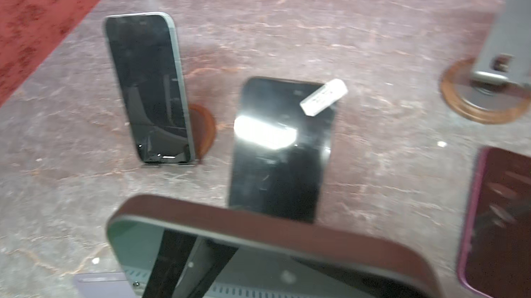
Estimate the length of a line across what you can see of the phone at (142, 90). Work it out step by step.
Physical size ≈ 7.0 cm
Edge pixels: (121, 94), (183, 84)
Size in pixels = sqrt((183 - 121)^2 + (94 - 84)^2) = 63 px
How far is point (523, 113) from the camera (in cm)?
27.3
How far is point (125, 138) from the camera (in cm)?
34.8
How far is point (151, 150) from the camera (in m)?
0.286
